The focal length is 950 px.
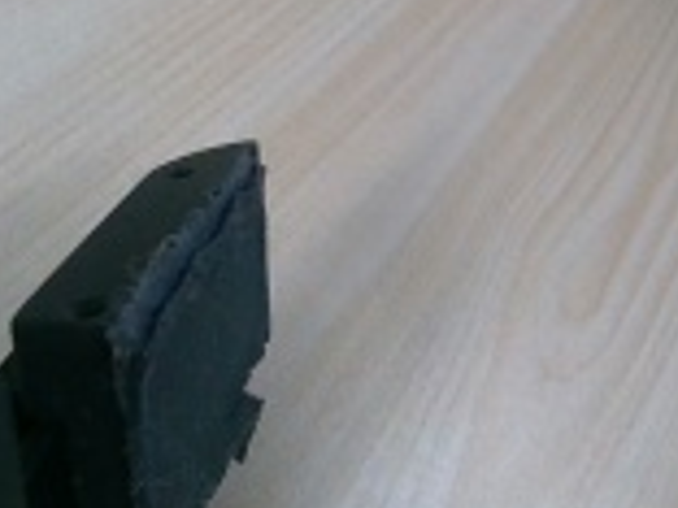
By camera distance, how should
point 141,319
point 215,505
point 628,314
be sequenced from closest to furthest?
1. point 141,319
2. point 215,505
3. point 628,314

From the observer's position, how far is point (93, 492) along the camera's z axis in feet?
0.244

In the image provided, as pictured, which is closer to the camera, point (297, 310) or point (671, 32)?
point (297, 310)

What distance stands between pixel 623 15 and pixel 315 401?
13.8 centimetres

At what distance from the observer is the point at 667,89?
0.223m

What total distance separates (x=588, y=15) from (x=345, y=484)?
134 millimetres

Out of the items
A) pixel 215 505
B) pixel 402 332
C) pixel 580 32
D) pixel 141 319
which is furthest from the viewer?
pixel 580 32

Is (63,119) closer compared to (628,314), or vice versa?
(63,119)

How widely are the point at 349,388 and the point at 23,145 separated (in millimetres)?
60

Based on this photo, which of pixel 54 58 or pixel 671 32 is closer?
pixel 54 58

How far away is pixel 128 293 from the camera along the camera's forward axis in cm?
7.3

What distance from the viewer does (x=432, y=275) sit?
6.58 inches

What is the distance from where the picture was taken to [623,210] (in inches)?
7.77

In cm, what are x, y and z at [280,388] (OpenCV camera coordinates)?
(-0.8, 2.0, 14.6)

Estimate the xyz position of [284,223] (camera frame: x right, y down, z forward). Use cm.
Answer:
(-0.8, -0.5, 15.8)

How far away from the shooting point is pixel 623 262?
0.625 feet

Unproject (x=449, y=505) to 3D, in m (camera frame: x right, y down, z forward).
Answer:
(0.018, 0.039, 0.150)

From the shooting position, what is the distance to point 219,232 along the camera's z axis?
0.283ft

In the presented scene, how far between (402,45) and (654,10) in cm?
8.8

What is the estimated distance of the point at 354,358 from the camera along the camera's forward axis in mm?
153

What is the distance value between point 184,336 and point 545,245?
11.5cm

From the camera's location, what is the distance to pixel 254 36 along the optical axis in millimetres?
172

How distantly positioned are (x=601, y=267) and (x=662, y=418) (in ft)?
0.104
